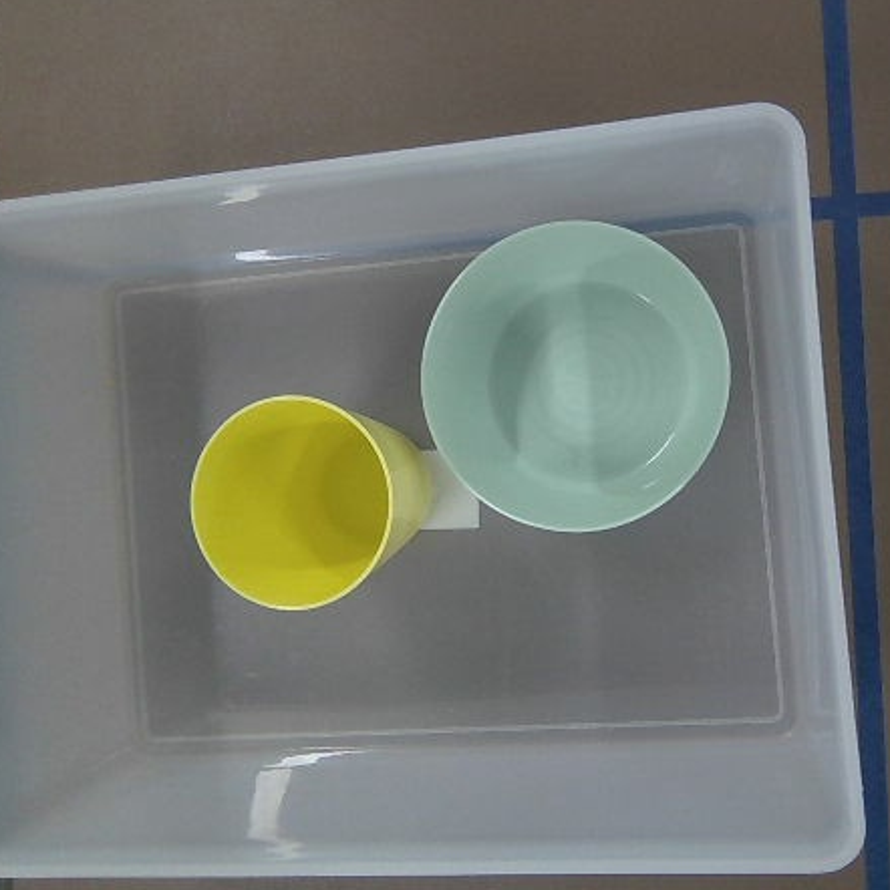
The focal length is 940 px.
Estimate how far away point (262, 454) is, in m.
0.373
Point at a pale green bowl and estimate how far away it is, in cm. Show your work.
Position in the image: (576, 371)
Edges: (575, 222), (575, 532)
Size in pixels = 532 - 222 = 310 px
Actual size ~ 12.1 cm
Distance from the camera = focal length * actual size / size in pixels = 940 * 12.1 / 310 = 36.7 cm
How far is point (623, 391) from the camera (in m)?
0.398
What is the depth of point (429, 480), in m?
0.411
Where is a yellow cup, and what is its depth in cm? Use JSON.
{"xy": [292, 500], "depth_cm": 39.4}
